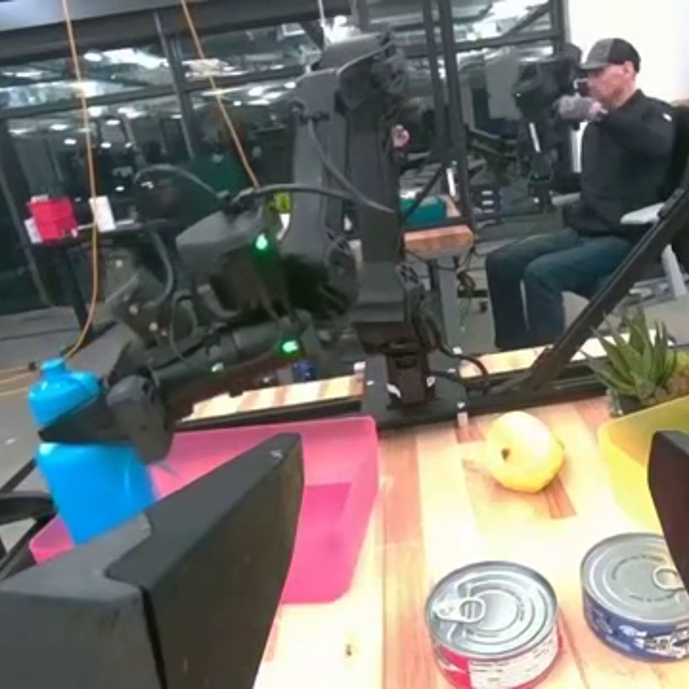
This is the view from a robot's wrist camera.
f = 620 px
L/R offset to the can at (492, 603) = right 29 millimetres
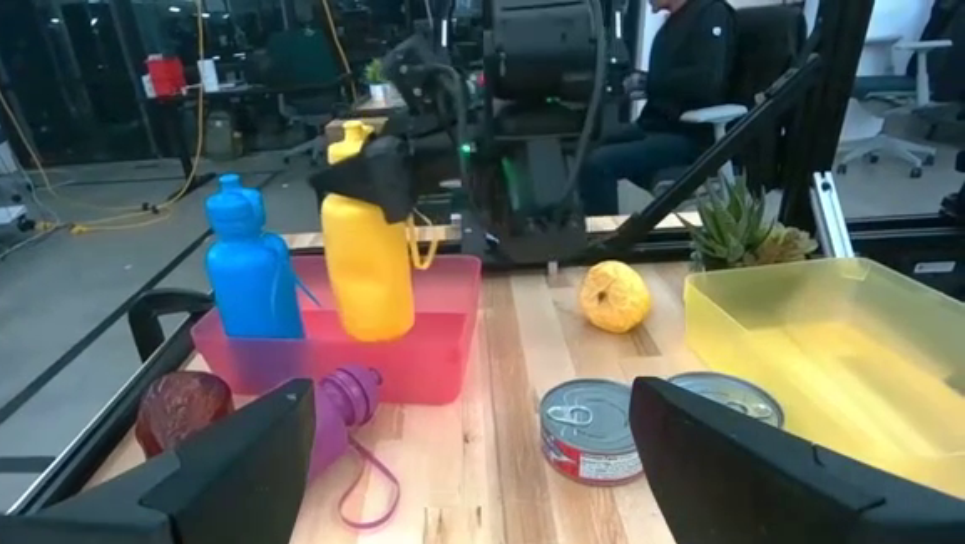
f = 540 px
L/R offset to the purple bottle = left 77 millimetres
